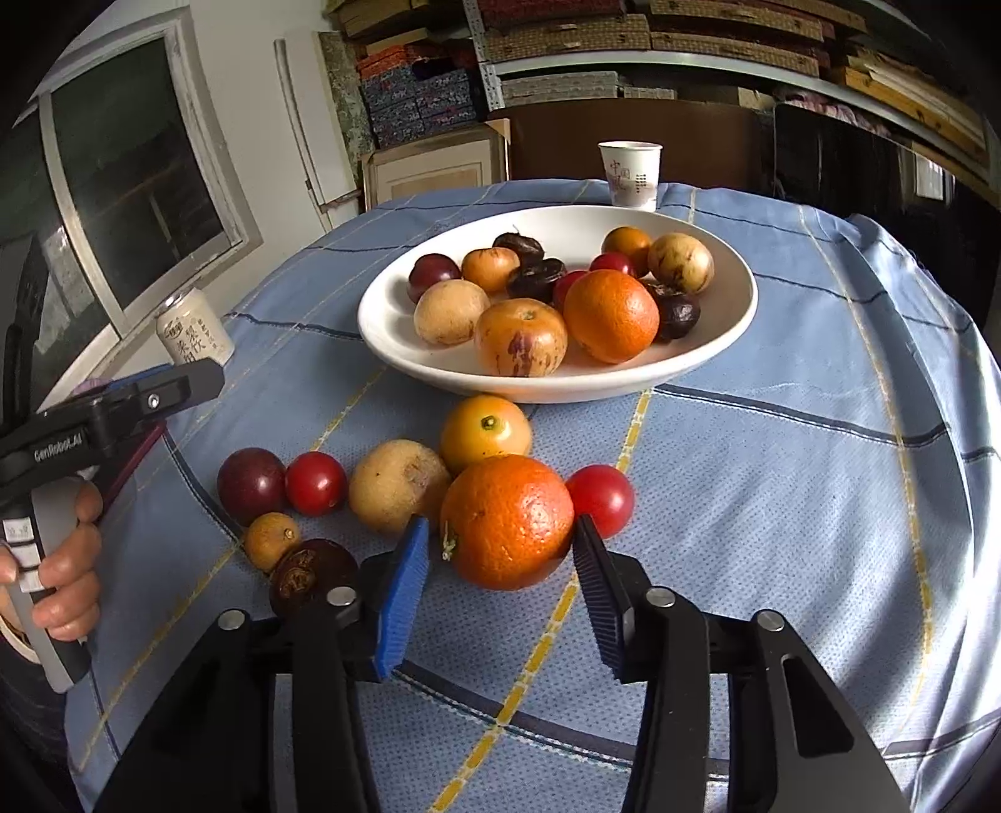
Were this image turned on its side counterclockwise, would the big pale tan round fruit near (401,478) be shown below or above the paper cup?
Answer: below
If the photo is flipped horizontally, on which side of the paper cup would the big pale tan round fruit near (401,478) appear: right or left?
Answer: right
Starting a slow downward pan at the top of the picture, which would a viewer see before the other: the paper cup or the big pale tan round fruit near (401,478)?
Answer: the paper cup
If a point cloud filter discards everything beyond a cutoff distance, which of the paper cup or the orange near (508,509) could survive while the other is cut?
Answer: the orange
